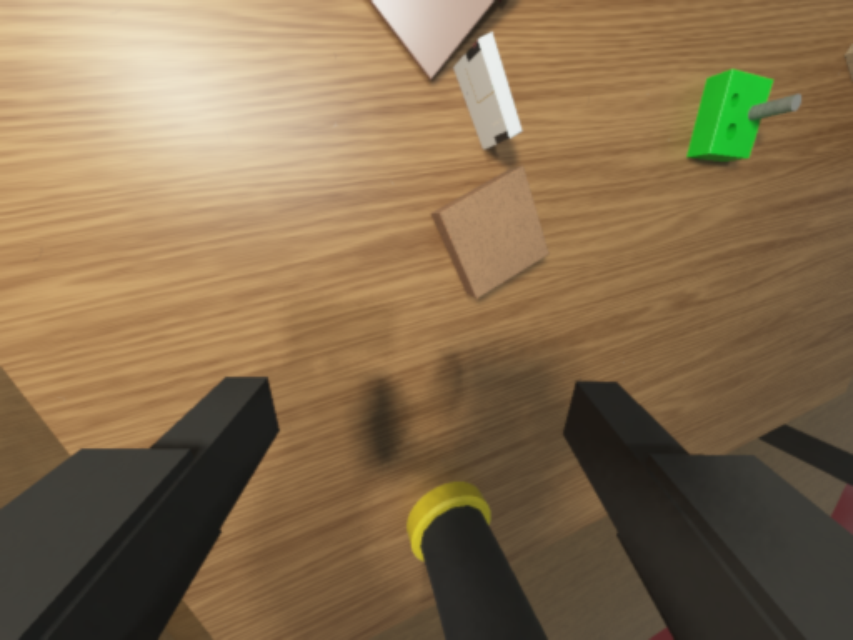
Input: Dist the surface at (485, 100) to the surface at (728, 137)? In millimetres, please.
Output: 254
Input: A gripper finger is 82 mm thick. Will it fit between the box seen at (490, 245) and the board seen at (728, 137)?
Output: yes
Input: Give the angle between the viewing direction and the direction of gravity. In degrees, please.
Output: 26
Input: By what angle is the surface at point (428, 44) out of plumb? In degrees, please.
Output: 79
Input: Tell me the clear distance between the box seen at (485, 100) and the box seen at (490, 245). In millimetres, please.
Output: 21
